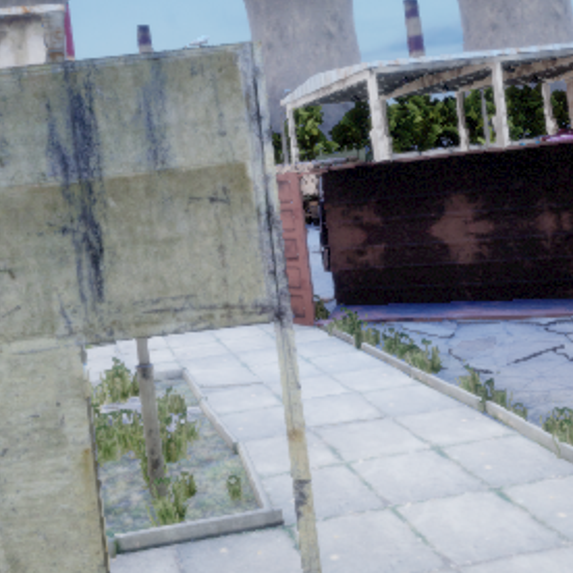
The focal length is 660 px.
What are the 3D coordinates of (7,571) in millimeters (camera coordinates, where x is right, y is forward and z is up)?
(-1753, 4168, -1756)

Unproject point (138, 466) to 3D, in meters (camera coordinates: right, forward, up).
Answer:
(-1.74, 7.76, -2.01)

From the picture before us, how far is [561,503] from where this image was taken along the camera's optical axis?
6739 millimetres

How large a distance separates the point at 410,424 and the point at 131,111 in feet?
19.3

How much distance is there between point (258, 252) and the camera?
4.25 meters

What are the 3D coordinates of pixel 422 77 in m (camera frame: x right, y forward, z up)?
(8.42, 43.63, 13.55)

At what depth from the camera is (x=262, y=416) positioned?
9156mm

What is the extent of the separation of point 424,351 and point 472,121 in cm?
6286

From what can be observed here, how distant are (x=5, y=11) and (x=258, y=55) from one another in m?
14.0

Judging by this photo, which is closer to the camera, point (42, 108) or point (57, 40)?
point (42, 108)

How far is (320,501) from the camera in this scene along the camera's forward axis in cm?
686

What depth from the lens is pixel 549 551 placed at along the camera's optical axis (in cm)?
601

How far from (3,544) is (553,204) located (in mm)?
12397

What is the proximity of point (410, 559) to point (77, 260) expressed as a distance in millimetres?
3662

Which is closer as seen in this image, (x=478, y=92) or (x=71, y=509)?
(x=71, y=509)

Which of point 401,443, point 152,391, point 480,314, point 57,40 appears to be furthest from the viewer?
point 57,40

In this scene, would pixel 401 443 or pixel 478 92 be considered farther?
pixel 478 92

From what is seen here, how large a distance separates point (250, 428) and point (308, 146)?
5880cm

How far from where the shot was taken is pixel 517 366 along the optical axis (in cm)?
1067

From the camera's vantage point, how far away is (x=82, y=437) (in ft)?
13.6

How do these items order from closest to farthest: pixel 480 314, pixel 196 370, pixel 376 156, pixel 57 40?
1. pixel 196 370
2. pixel 480 314
3. pixel 57 40
4. pixel 376 156

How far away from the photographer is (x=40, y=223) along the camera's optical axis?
391cm

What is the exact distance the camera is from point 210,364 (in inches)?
462
